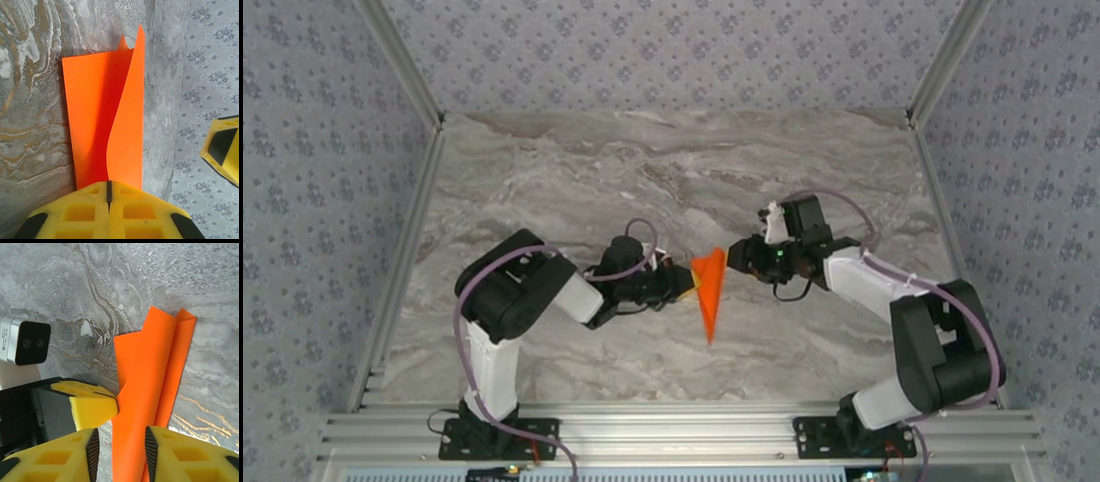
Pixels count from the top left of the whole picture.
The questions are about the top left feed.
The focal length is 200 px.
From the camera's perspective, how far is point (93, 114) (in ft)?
0.291

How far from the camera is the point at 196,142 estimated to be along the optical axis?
62.4 cm

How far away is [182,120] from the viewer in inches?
24.65

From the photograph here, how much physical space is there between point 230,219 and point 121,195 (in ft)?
2.339

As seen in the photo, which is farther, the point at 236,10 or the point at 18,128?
the point at 236,10

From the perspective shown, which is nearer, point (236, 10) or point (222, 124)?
point (222, 124)

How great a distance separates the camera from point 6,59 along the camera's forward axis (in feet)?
0.170

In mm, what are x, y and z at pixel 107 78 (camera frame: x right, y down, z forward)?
(-6, -19, 93)

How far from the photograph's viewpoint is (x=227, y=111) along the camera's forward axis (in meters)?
0.582

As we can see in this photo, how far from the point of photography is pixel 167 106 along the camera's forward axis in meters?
0.357

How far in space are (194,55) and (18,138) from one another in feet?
2.017

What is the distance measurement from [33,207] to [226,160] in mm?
134

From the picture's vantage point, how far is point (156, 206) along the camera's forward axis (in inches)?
2.66

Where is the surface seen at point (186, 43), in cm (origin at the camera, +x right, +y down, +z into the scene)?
(18.2, -20.9, 54.8)

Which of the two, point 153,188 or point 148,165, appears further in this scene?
point 153,188

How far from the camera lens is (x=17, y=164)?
2.33 inches

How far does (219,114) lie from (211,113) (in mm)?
22
